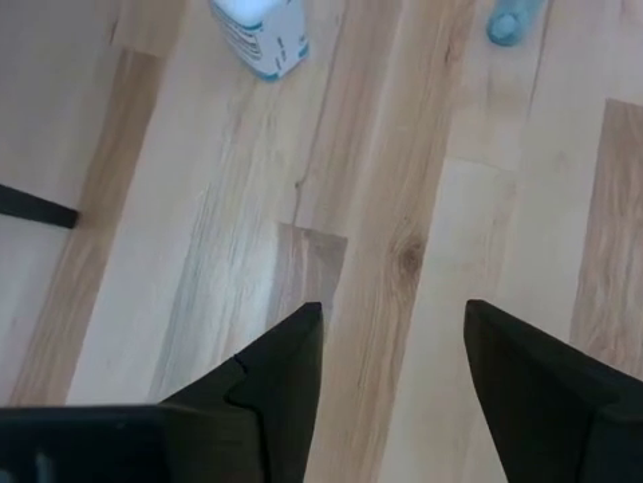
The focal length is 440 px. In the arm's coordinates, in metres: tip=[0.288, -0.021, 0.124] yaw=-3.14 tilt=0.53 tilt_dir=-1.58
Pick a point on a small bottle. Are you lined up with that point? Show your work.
Small bottle: at (261, 22)
Spot straight below the gripper: (371, 324)
Error right in the picture: about -0.054 m
Error up in the picture: about 0.141 m
Picture right, in the arm's axes = (cos(yaw), sin(yaw)) = (cos(-3.14), sin(-3.14)) = (-1.000, -0.002)
Picture up, in the arm's axes = (-sin(yaw), cos(yaw)) = (0.002, -1.000)
Move = error right * picture right + error up * picture up = -0.054 * (-1.000, -0.002) + 0.141 * (0.002, -1.000) = (0.054, -0.141) m
Goal = tip + move = (0.288, -0.021) + (0.054, -0.141) = (0.342, -0.162) m
Length of the move = sqrt(0.054^2 + (-0.141)^2) = 0.151 m
Lined up (within 0.02 m)? 0.151 >= 0.02, so no
